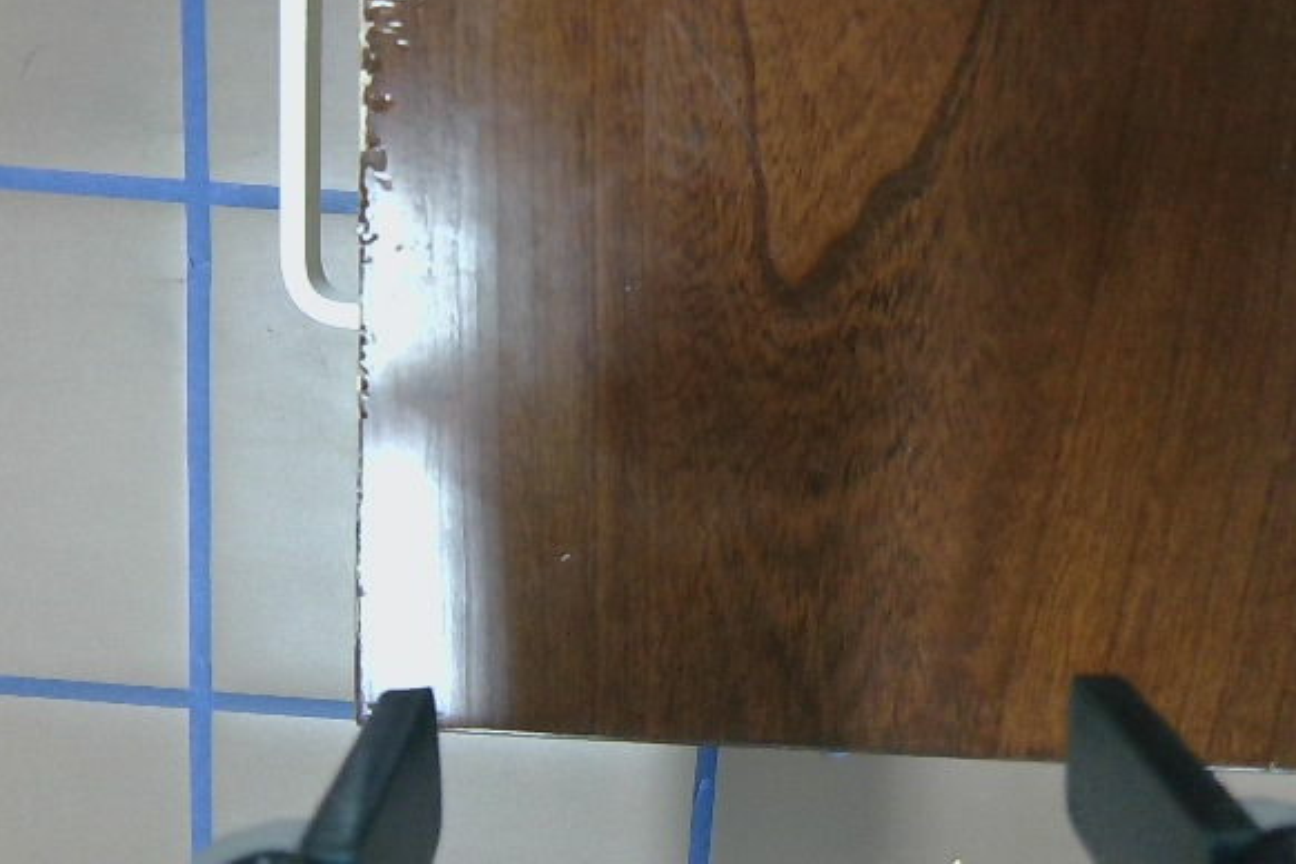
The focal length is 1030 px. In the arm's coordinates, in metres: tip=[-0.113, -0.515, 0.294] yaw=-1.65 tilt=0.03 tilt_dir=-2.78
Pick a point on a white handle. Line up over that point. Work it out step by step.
White handle: at (319, 301)
Going straight down, the gripper lands at: (714, 519)
Offset right in the image ≈ -0.109 m
Offset up in the image ≈ 0.050 m
Image right, in the arm's axes = (cos(yaw), sin(yaw)) = (cos(-1.65), sin(-1.65)) = (-0.079, -0.997)
Image up, in the arm's axes = (-sin(yaw), cos(yaw)) = (0.997, -0.079)
Move = offset right × image right + offset up × image up = -0.109 × (-0.079, -0.997) + 0.050 × (0.997, -0.079) = (0.058, 0.105) m
Goal = tip + move = (-0.113, -0.515) + (0.058, 0.105) = (-0.055, -0.410) m
Length of the move = √(0.058² + 0.105²) = 0.120 m
Lined up already (within 0.02 m)? 0.120 ≥ 0.02, so no
